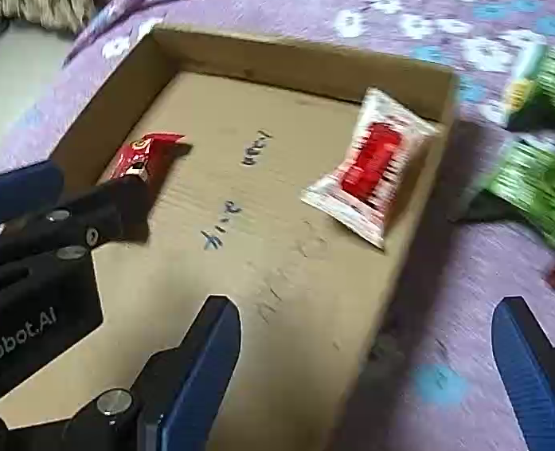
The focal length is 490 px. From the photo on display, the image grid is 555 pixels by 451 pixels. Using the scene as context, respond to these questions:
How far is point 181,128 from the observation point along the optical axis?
0.285 metres

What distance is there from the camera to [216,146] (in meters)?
0.269

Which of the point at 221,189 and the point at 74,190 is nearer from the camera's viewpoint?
the point at 221,189

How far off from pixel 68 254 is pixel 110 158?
0.203 metres

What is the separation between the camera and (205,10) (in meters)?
0.336

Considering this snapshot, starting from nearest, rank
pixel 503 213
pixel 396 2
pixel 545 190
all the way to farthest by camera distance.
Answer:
pixel 545 190
pixel 503 213
pixel 396 2

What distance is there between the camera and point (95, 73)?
34.0 centimetres

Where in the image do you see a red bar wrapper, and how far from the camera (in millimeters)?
[144,154], 259 millimeters

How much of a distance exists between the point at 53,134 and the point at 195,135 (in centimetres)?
12.2

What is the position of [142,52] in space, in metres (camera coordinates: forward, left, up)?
(0.293, 0.090, 0.107)

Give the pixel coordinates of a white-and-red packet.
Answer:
(371,168)

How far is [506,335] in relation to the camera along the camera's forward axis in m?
0.102

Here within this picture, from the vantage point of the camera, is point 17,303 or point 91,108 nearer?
point 17,303

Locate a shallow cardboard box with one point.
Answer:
[291,56]

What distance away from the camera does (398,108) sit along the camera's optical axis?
0.221 meters

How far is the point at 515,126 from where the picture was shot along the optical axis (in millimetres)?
213

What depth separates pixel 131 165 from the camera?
0.258 metres

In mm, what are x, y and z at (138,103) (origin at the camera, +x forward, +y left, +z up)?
(302, 92, 76)

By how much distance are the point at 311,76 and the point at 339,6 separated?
0.237ft

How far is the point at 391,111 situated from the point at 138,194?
0.395 ft
